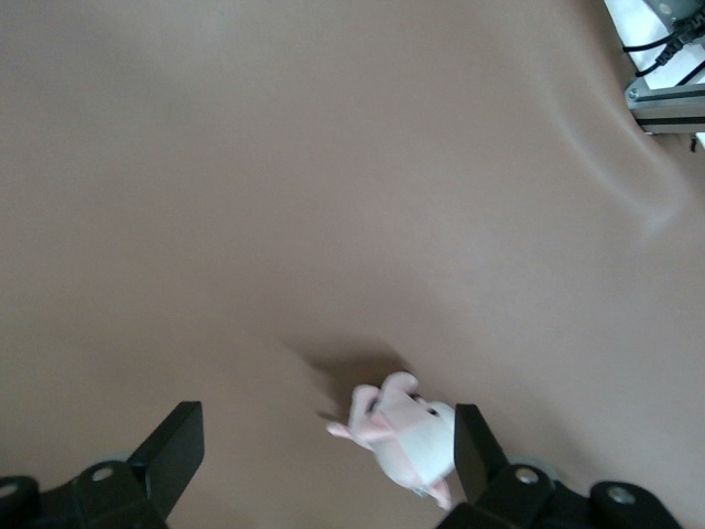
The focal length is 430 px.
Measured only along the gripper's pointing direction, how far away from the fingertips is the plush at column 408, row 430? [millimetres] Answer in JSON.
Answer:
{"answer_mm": 333}
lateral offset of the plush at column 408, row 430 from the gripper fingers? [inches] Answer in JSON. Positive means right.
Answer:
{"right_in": 2.9}
